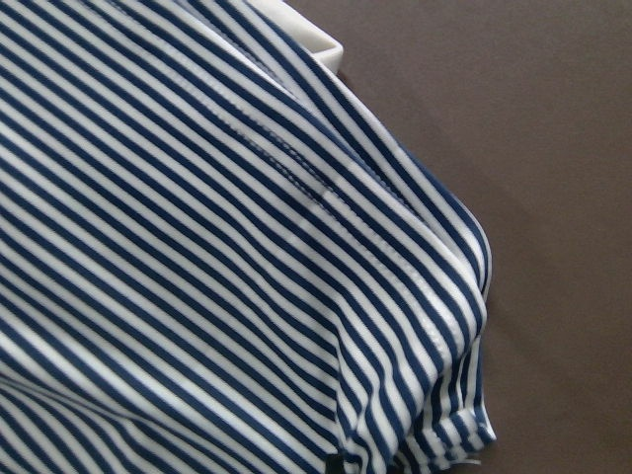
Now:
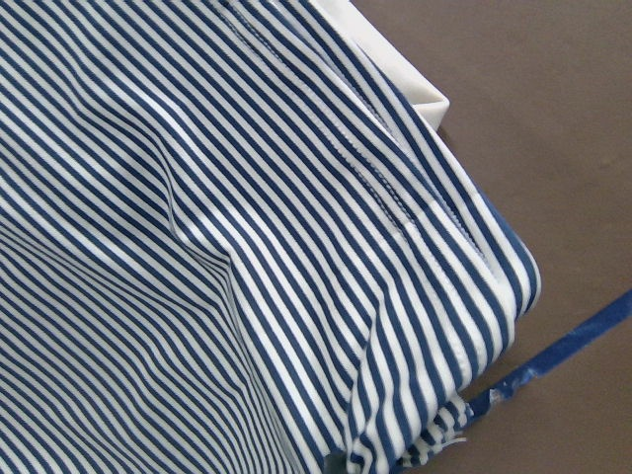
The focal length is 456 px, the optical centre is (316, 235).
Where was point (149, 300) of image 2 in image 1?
out of view
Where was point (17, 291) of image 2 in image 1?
out of view
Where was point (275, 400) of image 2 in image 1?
out of view
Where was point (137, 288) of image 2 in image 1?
out of view
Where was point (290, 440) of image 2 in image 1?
out of view
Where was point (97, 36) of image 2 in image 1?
out of view
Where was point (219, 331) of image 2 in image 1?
out of view
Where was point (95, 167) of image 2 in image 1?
out of view
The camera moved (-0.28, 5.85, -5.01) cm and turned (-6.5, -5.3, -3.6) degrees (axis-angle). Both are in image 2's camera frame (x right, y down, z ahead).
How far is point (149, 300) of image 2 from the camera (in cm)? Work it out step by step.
Match in image 1: out of view, so can't triangulate
Depth by eye ≈ 24.3 cm
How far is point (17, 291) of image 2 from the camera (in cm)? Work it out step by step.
Match in image 1: out of view, so can't triangulate
Depth by eye ≈ 25.4 cm
